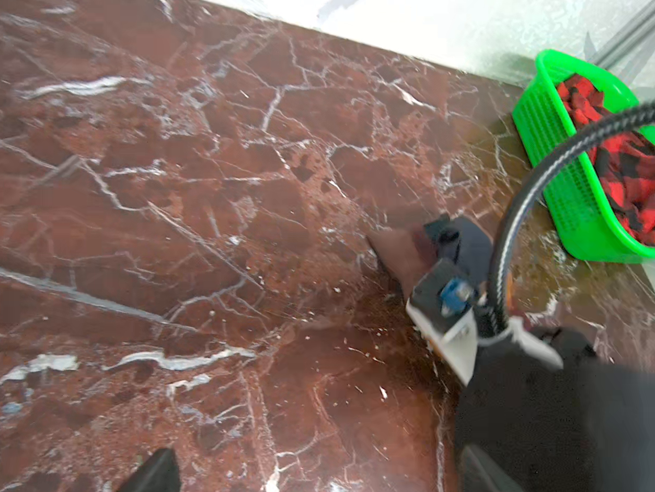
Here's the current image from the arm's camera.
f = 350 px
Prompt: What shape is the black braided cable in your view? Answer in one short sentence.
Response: It is curved in an arc.

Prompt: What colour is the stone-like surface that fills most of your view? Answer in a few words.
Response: Reddish brown with pale veins

Prompt: 30 cm: is the red-and-black check shirt at pixel column 633, row 194 farther than that from the camera?
Response: Yep

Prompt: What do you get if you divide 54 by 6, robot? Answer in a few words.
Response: The result is nine

Prompt: So is the surface at column 153, row 246 further from the camera than 80 cm, would you say?
Response: Nope

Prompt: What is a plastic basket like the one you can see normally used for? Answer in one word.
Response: Storage

